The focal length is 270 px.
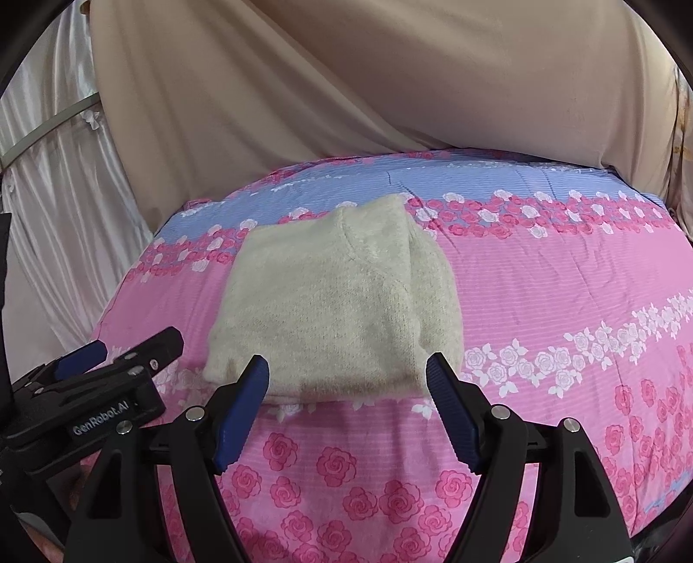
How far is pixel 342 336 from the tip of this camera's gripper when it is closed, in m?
0.097

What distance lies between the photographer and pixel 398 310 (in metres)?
0.217

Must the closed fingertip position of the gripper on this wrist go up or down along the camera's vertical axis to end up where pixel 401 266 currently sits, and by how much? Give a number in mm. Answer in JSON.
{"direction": "up", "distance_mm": 60}

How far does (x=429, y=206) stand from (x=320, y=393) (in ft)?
1.224

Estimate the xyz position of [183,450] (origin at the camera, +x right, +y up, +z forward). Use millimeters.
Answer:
(-52, -49, 62)

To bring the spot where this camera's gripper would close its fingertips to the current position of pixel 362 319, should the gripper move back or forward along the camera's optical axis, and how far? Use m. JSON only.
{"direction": "forward", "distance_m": 0.100}

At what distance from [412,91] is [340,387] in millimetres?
599

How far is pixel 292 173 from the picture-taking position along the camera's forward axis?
2.131 feet

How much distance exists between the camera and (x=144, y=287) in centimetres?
46.6

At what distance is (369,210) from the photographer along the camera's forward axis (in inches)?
12.62

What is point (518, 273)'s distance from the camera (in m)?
0.325

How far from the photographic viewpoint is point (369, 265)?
0.256 m

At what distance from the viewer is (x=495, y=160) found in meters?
0.541

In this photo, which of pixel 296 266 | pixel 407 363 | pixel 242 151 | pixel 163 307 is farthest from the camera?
pixel 242 151

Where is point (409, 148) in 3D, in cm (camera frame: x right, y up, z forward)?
(14.6, 36.0, 60.6)

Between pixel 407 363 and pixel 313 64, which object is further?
pixel 313 64

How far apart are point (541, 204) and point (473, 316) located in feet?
1.044

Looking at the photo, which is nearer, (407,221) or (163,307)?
(407,221)

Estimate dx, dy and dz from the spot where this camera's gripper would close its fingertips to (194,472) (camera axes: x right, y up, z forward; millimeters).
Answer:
(-46, -15, -75)

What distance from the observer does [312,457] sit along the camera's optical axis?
0.736ft

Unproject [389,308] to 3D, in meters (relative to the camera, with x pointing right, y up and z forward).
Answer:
(0.032, -0.014, 0.221)

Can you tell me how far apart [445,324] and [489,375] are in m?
0.085

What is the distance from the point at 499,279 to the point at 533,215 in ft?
0.626

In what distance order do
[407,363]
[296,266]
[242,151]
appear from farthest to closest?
[242,151]
[296,266]
[407,363]

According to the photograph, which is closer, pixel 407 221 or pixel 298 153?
pixel 407 221

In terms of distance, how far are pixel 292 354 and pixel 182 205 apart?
679mm

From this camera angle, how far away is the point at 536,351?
25.0 cm
